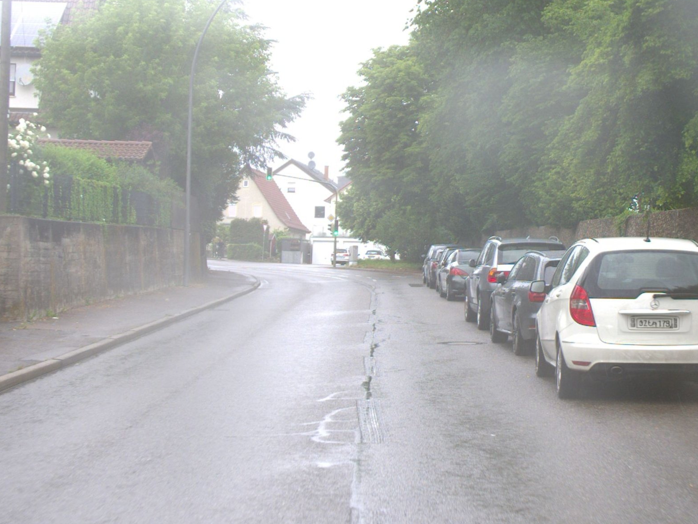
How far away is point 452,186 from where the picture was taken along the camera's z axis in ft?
244

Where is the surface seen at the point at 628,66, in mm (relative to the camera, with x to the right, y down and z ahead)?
(4682, -3249, 25544)

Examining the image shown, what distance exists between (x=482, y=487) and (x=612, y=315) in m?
5.38

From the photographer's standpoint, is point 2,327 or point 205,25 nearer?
point 2,327

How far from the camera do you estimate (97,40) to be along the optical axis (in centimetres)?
5057

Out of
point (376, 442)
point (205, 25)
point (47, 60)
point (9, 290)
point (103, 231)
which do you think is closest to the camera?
point (376, 442)

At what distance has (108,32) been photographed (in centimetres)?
5063

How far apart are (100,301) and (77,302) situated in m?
2.35

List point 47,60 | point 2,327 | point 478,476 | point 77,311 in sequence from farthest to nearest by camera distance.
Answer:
1. point 47,60
2. point 77,311
3. point 2,327
4. point 478,476

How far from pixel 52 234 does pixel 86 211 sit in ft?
12.3

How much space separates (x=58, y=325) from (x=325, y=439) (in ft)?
45.1

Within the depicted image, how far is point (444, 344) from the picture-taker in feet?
75.8

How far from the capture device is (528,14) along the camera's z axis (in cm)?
5417

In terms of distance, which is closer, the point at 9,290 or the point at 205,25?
the point at 9,290

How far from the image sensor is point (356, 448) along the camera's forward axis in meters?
11.5

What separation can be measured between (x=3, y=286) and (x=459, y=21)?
3657 centimetres

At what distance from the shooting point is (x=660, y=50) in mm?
24950

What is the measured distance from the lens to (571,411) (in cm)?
1440

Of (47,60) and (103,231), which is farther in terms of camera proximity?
(47,60)

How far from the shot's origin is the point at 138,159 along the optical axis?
139 ft

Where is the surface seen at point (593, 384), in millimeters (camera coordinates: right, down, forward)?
(2343, 1170, 14675)

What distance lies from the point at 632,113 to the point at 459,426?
14.9 m

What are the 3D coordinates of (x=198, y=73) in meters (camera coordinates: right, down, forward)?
(-5.36, -6.68, 54.73)
